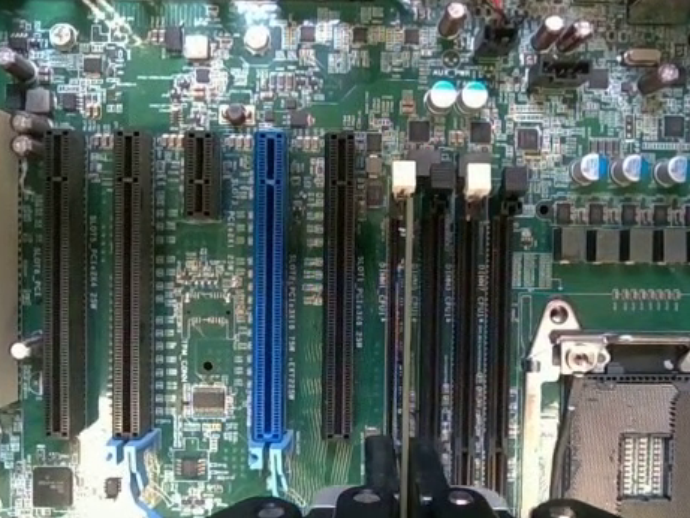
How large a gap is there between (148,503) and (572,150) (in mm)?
170

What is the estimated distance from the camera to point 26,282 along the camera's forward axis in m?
0.178

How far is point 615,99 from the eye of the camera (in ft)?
0.595

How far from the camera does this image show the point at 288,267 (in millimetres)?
180

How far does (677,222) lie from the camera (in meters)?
0.181

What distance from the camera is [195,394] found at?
17.9 centimetres

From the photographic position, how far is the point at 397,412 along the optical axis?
17.9 cm

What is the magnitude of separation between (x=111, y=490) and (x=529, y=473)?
5.06 inches

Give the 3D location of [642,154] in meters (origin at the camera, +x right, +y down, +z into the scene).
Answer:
(0.092, -0.032, 0.181)

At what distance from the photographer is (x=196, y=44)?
0.592 feet

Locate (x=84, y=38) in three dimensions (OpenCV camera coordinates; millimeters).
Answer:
(-79, -67, 180)

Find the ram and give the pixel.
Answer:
[407, 358]

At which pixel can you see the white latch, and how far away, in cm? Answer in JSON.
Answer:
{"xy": [404, 175], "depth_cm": 16.4}

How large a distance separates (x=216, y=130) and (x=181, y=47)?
2.8 centimetres

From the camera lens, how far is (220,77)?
7.12 inches

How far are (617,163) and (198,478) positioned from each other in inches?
6.31

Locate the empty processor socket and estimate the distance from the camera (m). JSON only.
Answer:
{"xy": [641, 436], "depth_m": 0.178}
